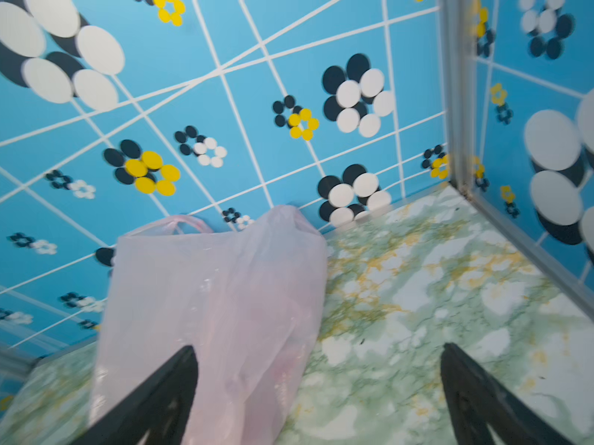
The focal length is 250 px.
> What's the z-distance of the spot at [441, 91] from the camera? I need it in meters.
0.420 m
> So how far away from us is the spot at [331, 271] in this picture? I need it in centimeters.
47.6 cm
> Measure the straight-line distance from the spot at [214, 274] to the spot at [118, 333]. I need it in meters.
0.138 m
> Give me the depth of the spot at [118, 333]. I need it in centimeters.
35.8 cm
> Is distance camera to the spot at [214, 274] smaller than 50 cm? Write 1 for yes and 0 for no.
1
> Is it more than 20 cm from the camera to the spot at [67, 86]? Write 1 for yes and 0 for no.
1
